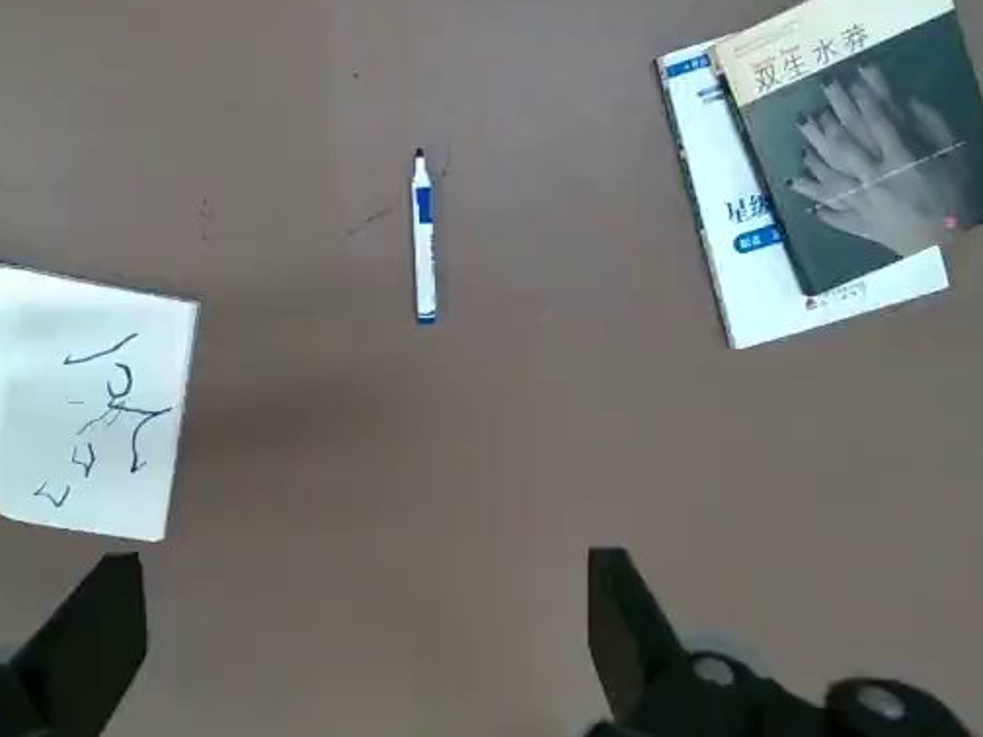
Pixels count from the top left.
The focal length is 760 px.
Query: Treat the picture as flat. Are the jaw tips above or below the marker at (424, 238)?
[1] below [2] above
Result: [1] below
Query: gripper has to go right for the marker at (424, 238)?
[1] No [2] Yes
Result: [2] Yes
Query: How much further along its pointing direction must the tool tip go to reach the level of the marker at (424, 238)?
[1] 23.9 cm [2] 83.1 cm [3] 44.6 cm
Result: [3] 44.6 cm
